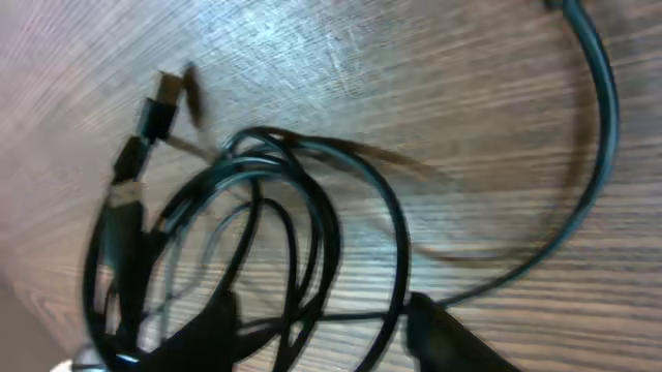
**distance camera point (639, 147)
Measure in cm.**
Its depth is about 8.1 cm.

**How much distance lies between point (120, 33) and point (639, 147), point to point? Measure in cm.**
Close to 19.3 cm.

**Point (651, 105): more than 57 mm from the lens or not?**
yes

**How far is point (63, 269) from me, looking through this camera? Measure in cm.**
Around 40.4 cm.

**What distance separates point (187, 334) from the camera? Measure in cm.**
6.7 cm from the camera.

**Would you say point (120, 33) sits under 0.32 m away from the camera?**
yes

